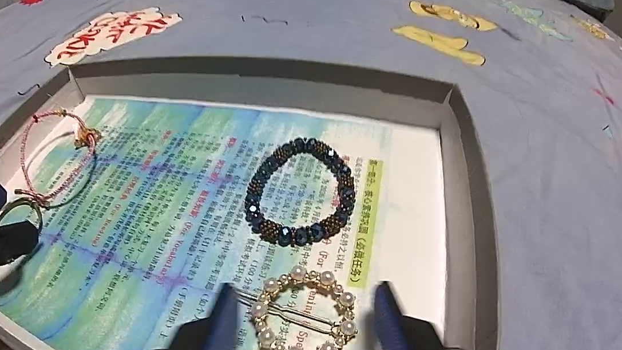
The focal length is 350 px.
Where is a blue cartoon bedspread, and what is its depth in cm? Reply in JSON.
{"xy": [594, 300], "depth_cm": 13.4}
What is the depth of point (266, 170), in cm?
18.4
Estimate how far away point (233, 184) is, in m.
0.181
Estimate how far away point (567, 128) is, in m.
0.235
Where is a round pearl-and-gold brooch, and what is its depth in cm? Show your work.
Pixel: (343, 331)
Edges: (253, 323), (353, 308)
Size in the image = sqrt((353 - 253)**2 + (323 - 308)**2) = 101 px
True size ~ 4.0 cm
Depth = focal length * true size / size in the image = 350 * 4.0 / 101 = 13.9 cm
